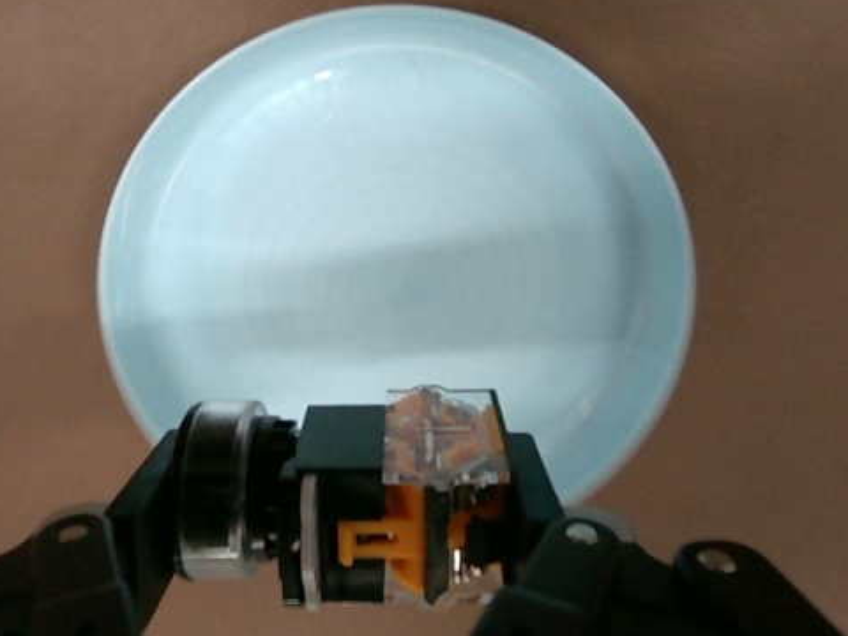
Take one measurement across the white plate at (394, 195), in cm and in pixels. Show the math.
Physical size ~ 17.8 cm
Edges: (116, 196), (694, 283)
Apparent size = sqrt((694 - 116)**2 + (283 - 196)**2) = 585 px
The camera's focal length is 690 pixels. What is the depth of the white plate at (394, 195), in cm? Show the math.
Distance from the camera = focal length * physical size / apparent size = 690 * 17.8 / 585 = 21.0 cm
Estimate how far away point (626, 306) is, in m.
0.22
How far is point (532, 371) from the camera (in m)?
0.23
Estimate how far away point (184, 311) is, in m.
0.23
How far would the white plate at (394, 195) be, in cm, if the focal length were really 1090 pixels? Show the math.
Distance from the camera = focal length * physical size / apparent size = 1090 * 17.8 / 585 = 33.2 cm
